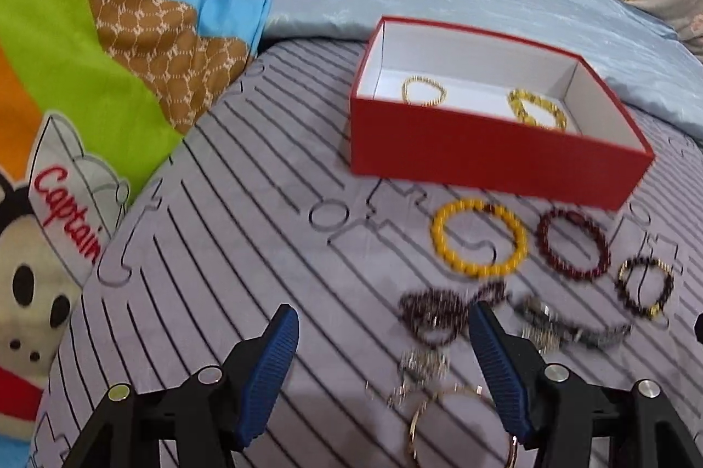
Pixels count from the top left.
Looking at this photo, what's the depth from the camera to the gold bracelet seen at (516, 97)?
Roughly 32.8 cm.
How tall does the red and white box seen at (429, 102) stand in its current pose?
Roughly 6.5 cm.
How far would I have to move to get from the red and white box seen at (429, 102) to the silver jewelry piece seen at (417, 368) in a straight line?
Roughly 24.1 cm.
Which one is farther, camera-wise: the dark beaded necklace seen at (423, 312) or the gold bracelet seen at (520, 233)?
The gold bracelet.
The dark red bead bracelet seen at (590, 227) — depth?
Roughly 22.3 cm.
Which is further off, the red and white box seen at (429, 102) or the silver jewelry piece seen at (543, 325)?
The red and white box.
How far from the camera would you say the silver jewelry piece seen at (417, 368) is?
Roughly 16.2 cm.
